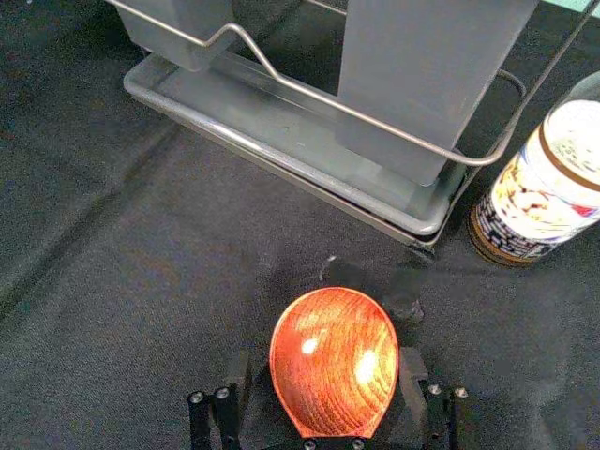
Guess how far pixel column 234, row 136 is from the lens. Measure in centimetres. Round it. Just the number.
23
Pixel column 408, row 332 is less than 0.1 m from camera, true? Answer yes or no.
No.
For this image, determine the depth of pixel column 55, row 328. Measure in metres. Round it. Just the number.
0.20
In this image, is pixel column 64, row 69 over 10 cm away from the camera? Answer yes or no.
Yes.
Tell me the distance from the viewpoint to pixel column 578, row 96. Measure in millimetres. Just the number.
141
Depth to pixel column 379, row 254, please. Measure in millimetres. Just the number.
219
